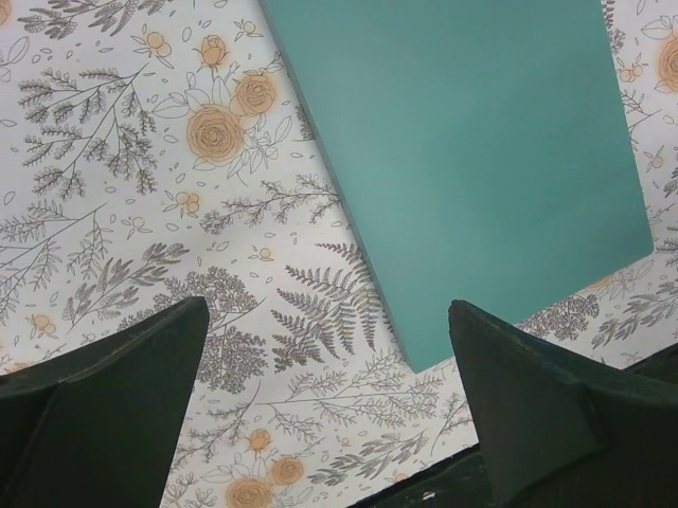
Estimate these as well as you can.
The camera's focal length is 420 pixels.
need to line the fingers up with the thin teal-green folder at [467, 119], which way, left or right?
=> Easy: right.
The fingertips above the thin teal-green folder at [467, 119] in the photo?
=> No.
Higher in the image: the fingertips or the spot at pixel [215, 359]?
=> In the image, the fingertips appear higher than the spot at pixel [215, 359].
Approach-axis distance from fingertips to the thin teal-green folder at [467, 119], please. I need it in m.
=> Approximately 0.199 m.
